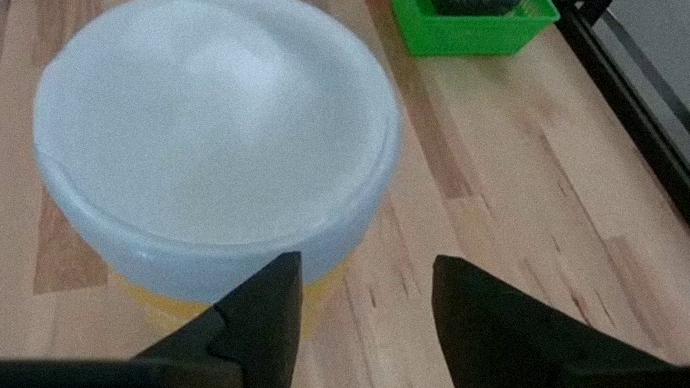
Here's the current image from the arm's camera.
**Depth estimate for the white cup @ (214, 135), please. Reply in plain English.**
That's 126 mm.

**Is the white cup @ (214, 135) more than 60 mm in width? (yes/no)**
yes

